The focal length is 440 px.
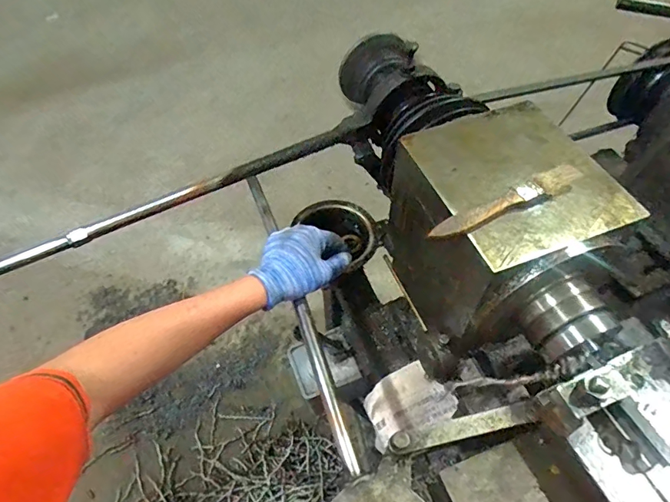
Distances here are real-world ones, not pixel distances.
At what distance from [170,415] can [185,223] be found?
66.7cm

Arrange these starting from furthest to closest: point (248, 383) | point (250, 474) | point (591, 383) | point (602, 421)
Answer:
point (248, 383)
point (250, 474)
point (602, 421)
point (591, 383)

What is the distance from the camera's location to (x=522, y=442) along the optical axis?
0.402 metres

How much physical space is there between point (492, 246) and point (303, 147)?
28.5 centimetres

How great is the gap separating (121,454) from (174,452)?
0.480 ft

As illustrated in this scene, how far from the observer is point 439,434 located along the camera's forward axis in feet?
1.294

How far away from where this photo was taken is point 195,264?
5.231ft

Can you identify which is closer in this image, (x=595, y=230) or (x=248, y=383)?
(x=595, y=230)

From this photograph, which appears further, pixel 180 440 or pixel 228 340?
pixel 228 340

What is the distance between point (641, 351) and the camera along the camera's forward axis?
0.409 meters

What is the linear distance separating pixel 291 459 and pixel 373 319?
2.357ft

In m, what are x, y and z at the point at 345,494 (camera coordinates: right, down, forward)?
(0.009, 0.207, 0.376)

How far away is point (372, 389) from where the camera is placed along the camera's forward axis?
0.635 metres

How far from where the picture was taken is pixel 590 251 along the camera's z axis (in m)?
0.362

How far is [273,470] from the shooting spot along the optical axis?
1.169 m

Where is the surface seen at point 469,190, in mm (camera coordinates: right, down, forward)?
(124, -55, 405)

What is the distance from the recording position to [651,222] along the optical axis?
0.541m

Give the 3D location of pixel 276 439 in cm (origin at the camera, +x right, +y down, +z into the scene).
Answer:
(-16.3, 53.1, 124.5)

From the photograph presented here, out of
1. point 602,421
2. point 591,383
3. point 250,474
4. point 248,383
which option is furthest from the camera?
point 248,383

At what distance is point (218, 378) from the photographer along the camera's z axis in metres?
1.364

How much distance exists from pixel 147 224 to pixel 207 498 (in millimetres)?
878

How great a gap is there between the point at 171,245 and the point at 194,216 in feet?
0.418

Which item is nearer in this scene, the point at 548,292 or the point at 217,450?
the point at 548,292
